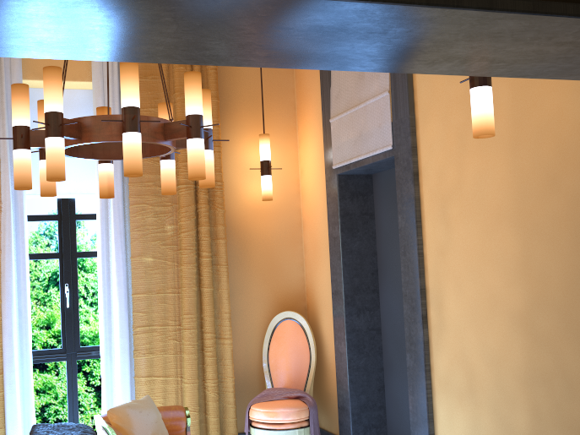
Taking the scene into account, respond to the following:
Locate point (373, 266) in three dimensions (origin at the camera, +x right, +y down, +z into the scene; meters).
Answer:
(0.62, 0.36, 5.58)

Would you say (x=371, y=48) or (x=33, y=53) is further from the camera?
(x=371, y=48)

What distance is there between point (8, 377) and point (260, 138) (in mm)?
2605

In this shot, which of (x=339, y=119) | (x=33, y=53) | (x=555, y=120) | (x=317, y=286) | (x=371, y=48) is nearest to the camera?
(x=33, y=53)

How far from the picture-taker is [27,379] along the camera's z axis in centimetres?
532

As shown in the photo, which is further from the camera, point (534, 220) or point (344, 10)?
point (534, 220)

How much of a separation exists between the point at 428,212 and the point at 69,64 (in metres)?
3.02

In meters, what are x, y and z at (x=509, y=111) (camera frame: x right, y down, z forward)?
(1.08, -0.52, 3.75)

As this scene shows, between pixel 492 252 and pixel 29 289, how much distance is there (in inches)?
131

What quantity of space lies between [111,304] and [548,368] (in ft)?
10.7

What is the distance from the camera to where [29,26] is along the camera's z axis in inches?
70.9

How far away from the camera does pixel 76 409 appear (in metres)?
5.75

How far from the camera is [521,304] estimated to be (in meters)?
3.69

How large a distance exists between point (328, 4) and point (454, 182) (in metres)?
2.57

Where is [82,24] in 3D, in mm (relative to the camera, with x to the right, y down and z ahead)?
(-507, -472, 1808)

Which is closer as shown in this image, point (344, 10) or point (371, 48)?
point (344, 10)

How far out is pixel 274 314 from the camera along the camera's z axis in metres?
6.13

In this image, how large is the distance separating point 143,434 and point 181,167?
2.08m

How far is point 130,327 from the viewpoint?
18.5ft

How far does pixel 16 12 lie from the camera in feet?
5.57

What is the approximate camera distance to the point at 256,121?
6.21 metres

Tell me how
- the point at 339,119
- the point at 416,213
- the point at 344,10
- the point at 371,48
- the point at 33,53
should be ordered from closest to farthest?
the point at 344,10 < the point at 33,53 < the point at 371,48 < the point at 416,213 < the point at 339,119

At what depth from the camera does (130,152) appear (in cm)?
340
